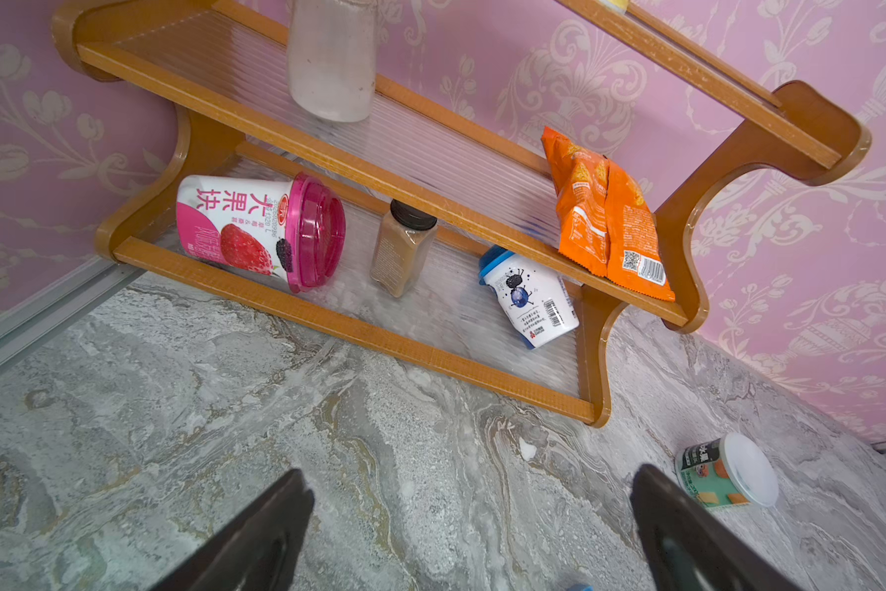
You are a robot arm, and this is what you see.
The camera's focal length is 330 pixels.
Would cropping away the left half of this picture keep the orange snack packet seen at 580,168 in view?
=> Yes
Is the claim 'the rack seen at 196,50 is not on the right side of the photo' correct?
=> Yes
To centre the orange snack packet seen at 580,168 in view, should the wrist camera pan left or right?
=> Right
